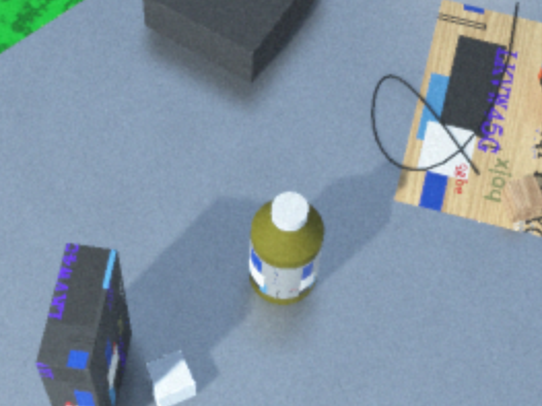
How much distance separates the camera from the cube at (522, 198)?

approx. 44.7 inches

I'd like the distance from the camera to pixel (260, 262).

approx. 41.4 inches

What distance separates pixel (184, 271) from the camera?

approx. 44.2 inches

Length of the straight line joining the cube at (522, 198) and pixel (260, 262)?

approx. 10.5 inches

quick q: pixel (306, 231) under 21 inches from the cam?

no

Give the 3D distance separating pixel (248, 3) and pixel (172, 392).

approx. 15.7 inches

